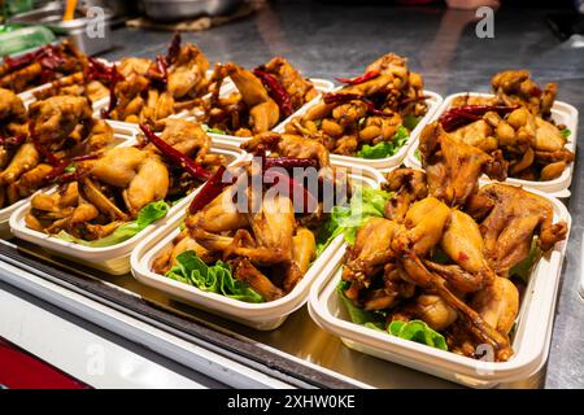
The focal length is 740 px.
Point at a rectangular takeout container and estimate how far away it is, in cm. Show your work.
Position in the image: (441, 359)
Edge pixels: (319, 326), (553, 318)
Apparent size = sqrt((553 - 319)^2 + (326 - 318)^2) = 234 px
Real size ≈ 14.8 cm
Distance = focal length * real size / apparent size = 740 * 14.8 / 234 = 46.8 cm
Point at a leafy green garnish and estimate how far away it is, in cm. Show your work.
Position in the image: (123, 228)
Edge pixels: (59, 237), (168, 210)
Apparent size = sqrt((168 - 59)^2 + (237 - 210)^2) = 112 px
Real size ≈ 9.2 cm
Distance = focal length * real size / apparent size = 740 * 9.2 / 112 = 60.8 cm
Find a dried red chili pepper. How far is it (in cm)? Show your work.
Position in the image: (469, 114)
Edge pixels: (440, 121), (515, 105)
Apparent size = sqrt((515 - 440)^2 + (121 - 105)^2) = 77 px
Real size ≈ 7.0 cm
Distance = focal length * real size / apparent size = 740 * 7.0 / 77 = 67.3 cm
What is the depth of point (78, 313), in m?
0.568
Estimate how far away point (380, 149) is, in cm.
70.5
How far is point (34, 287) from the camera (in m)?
0.586
